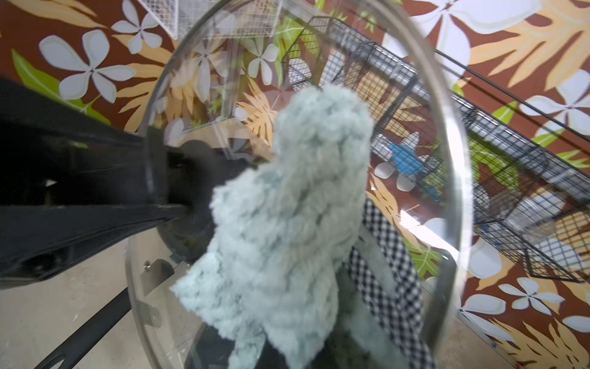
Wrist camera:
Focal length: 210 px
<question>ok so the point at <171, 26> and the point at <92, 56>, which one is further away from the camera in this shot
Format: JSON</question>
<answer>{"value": "point at <92, 56>"}</answer>
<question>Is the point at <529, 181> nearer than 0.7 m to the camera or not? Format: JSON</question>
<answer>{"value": true}</answer>
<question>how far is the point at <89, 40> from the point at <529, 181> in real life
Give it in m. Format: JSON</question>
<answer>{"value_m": 0.883}</answer>
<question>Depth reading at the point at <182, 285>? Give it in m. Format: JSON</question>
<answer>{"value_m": 0.084}</answer>
